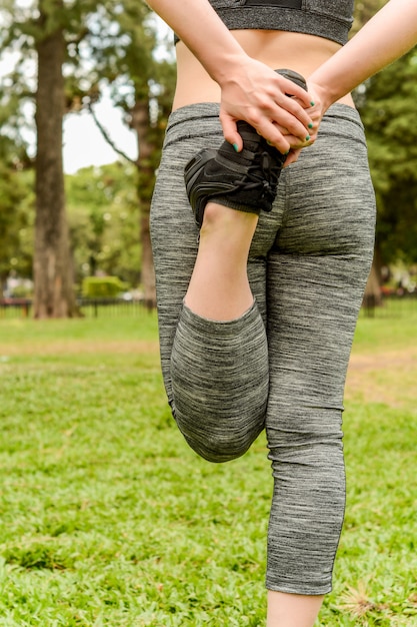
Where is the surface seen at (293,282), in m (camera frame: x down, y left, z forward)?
(-0.07, -0.19, 1.63)

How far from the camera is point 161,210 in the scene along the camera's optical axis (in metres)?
1.66

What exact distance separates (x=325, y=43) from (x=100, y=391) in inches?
244

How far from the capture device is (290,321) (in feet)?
5.36

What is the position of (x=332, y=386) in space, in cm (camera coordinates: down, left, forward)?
(16, -27, 162)

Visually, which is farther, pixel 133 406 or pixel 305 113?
pixel 133 406

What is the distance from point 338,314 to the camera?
1.63 meters

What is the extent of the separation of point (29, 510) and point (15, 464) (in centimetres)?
113

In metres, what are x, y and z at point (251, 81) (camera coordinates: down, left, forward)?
(-0.43, -0.08, 1.38)

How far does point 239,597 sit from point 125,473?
6.85 ft

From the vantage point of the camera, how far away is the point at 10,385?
25.8ft

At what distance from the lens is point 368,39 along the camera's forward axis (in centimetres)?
154

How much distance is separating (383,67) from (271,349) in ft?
2.14

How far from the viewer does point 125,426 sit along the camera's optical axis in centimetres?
605

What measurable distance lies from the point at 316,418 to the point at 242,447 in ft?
0.61

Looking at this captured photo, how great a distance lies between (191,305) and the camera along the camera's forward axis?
4.97ft

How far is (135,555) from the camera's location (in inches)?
124

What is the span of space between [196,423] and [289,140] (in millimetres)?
621

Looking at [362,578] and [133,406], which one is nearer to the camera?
[362,578]

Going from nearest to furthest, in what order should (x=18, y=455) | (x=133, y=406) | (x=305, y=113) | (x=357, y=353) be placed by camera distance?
(x=305, y=113)
(x=18, y=455)
(x=133, y=406)
(x=357, y=353)

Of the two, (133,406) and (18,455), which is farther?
(133,406)

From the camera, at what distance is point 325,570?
1.55 metres

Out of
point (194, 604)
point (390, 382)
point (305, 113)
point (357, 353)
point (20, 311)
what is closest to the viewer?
point (305, 113)
